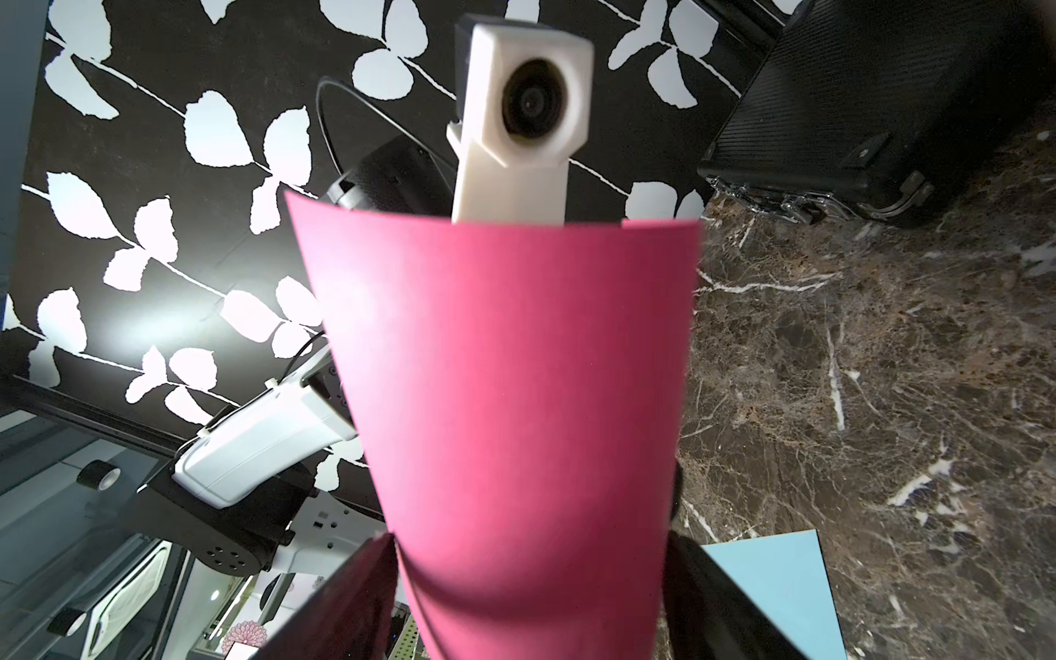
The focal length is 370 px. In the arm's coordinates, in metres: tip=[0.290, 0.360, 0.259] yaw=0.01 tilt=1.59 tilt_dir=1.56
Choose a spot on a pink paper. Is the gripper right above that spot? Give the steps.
Pink paper: at (511, 337)
Where the gripper would land: below the image
Offset right in the image ≈ 0.053 m
Offset up in the image ≈ -0.015 m (as if seen from straight overhead; perspective puts the point's pixel above the landing spot)
Image right, in the arm's axes = (cos(yaw), sin(yaw)) = (cos(0.01), sin(0.01)) = (1.000, 0.010)
Image up, in the arm's axes = (-sin(yaw), cos(yaw)) = (-0.010, 1.000)
Move = offset right × image right + offset up × image up = 0.053 × (1.000, 0.010) + (-0.015) × (-0.010, 1.000) = (0.053, -0.014) m
Target = tip + move = (0.290, 0.360) + (0.053, -0.014) = (0.343, 0.346) m
Length of the move = √(0.053² + (-0.014)²) = 0.055 m
Lined up (within 0.02 m)? 0.055 ≥ 0.02, so no
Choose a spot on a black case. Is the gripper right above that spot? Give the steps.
Black case: at (889, 90)
Where the gripper would land: below the image
Offset right in the image ≈ 0.252 m
Offset up in the image ≈ 0.267 m
Image right, in the arm's axes = (cos(yaw), sin(yaw)) = (cos(0.01), sin(0.01)) = (1.000, 0.010)
Image up, in the arm's axes = (-sin(yaw), cos(yaw)) = (-0.010, 1.000)
Move = offset right × image right + offset up × image up = 0.252 × (1.000, 0.010) + 0.267 × (-0.010, 1.000) = (0.249, 0.270) m
Target = tip + move = (0.290, 0.360) + (0.249, 0.270) = (0.539, 0.630) m
Length of the move = √(0.249² + 0.270²) = 0.367 m
Lined up (within 0.02 m)? 0.367 ≥ 0.02, so no
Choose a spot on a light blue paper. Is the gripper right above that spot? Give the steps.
Light blue paper: at (775, 567)
Where the gripper would land: below the image
Offset right in the image ≈ -0.053 m
Offset up in the image ≈ 0.120 m
Image right, in the arm's axes = (cos(yaw), sin(yaw)) = (cos(0.01), sin(0.01)) = (1.000, 0.010)
Image up, in the arm's axes = (-sin(yaw), cos(yaw)) = (-0.010, 1.000)
Move = offset right × image right + offset up × image up = -0.053 × (1.000, 0.010) + 0.120 × (-0.010, 1.000) = (-0.054, 0.119) m
Target = tip + move = (0.290, 0.360) + (-0.054, 0.119) = (0.236, 0.479) m
Length of the move = √((-0.054)² + 0.119²) = 0.131 m
Lined up (within 0.02 m)? 0.131 ≥ 0.02, so no
